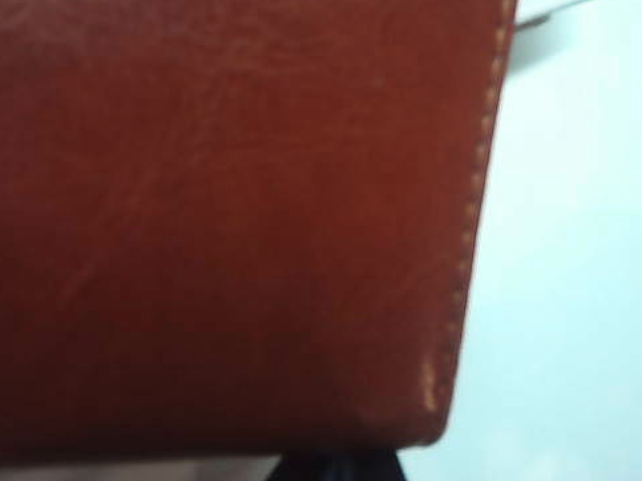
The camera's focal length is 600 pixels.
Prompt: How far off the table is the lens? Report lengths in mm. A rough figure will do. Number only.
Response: 110

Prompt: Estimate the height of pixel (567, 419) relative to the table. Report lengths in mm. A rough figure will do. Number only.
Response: 0

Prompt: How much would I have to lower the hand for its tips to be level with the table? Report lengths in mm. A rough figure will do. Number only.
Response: 25

